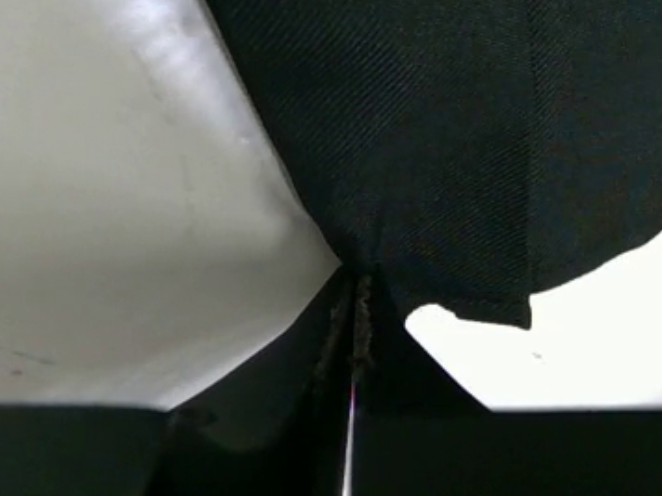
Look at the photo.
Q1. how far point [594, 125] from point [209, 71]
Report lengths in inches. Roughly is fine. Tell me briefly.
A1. The distance from point [594, 125] to point [209, 71] is 3 in.

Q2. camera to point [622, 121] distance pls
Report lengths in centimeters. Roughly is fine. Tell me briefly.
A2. In this image, the depth of point [622, 121] is roughly 16 cm.

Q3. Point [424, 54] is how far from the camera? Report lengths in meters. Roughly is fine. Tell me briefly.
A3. Point [424, 54] lies at roughly 0.12 m from the camera.

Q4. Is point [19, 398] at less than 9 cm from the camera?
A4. No

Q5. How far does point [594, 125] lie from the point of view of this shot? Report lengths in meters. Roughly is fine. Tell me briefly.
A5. Along the camera's viewing axis, point [594, 125] is 0.15 m out.

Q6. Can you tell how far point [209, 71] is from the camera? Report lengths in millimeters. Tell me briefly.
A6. The depth of point [209, 71] is 107 mm.

